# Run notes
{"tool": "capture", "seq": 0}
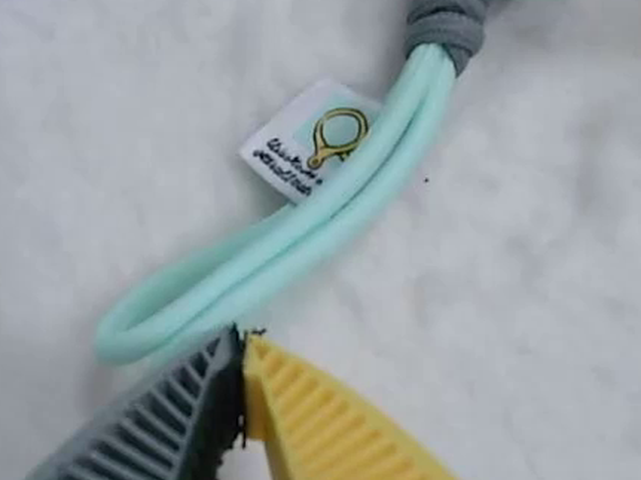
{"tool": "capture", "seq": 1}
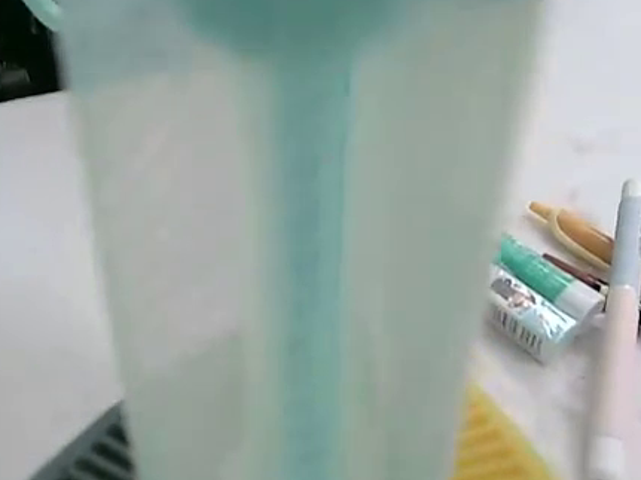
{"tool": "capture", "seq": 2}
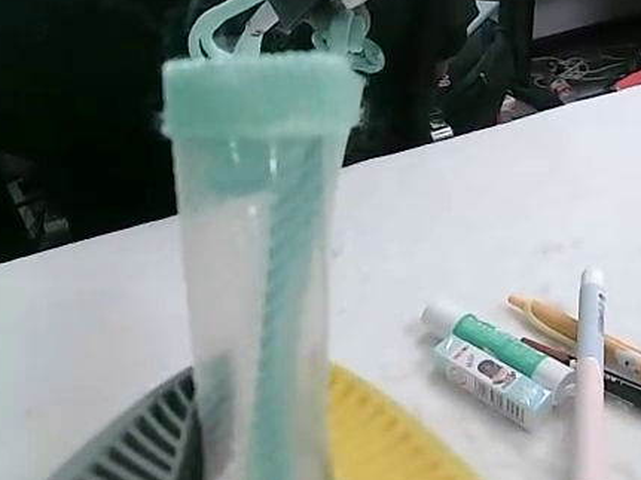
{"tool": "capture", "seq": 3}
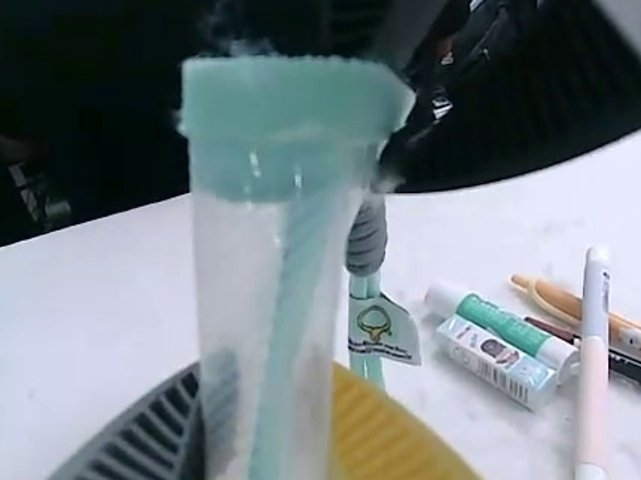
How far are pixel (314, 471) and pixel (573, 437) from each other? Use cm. ~19.1cm.
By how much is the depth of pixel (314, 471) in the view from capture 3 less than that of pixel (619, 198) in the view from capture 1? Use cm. 18.6cm.
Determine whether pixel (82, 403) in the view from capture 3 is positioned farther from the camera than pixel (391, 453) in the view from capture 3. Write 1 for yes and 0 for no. 1
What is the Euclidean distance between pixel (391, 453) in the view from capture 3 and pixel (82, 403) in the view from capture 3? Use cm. ~26.5cm.
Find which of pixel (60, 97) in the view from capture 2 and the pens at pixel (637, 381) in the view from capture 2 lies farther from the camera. Pixel (60, 97) in the view from capture 2.
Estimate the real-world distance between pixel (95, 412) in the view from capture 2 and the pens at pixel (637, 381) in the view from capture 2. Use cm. ~26.6cm.
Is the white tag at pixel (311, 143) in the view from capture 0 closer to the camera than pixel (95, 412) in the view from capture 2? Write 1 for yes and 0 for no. 1
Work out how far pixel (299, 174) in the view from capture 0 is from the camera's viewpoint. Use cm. ~16.6cm.
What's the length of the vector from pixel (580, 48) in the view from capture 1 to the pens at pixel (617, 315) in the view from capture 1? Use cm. ~22.1cm.
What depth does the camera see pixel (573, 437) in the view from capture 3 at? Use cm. ~29.0cm.
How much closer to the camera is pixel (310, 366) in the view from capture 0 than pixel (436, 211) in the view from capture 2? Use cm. 32.5cm.
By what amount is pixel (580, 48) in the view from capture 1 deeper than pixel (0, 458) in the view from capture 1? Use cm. ~17.4cm.
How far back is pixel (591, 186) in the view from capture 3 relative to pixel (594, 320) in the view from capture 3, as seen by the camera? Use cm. ~10.9cm.
